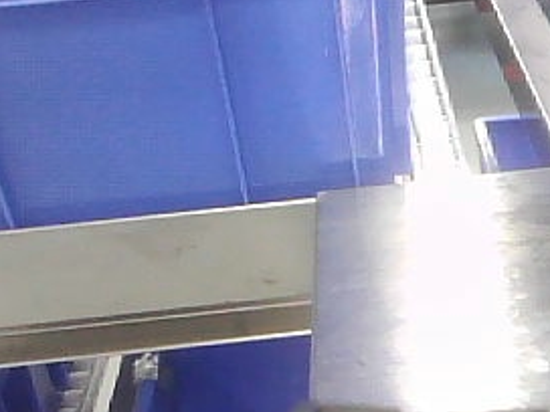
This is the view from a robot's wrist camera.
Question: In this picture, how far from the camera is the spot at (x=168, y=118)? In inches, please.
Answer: 22.4 inches

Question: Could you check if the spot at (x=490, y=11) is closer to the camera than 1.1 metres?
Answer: yep

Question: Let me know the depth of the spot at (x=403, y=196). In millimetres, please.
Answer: 550 millimetres

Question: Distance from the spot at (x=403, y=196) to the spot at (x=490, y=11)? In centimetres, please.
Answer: 34.3 centimetres

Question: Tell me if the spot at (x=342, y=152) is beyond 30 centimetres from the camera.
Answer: yep

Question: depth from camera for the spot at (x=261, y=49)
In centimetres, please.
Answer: 54.1 centimetres

